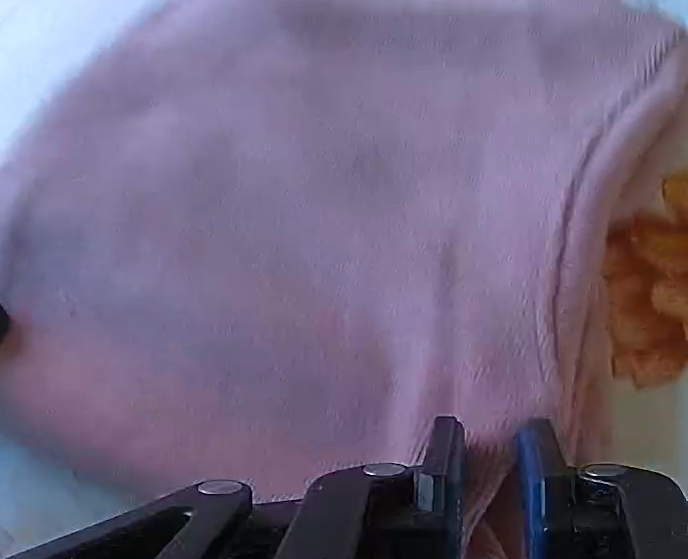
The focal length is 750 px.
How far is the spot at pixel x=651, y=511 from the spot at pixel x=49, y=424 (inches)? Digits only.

7.5

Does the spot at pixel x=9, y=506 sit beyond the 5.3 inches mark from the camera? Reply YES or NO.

YES

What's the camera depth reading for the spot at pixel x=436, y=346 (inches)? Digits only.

7.2

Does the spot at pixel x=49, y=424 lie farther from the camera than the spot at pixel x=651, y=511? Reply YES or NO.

YES

